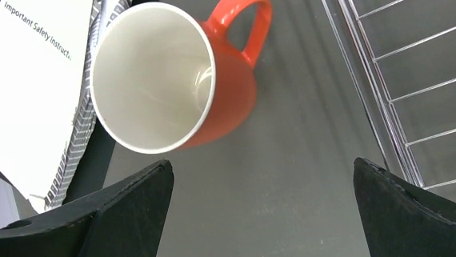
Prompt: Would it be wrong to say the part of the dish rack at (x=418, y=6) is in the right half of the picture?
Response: No.

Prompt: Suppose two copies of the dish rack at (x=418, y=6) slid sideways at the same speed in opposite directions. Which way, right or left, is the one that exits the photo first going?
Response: Right.

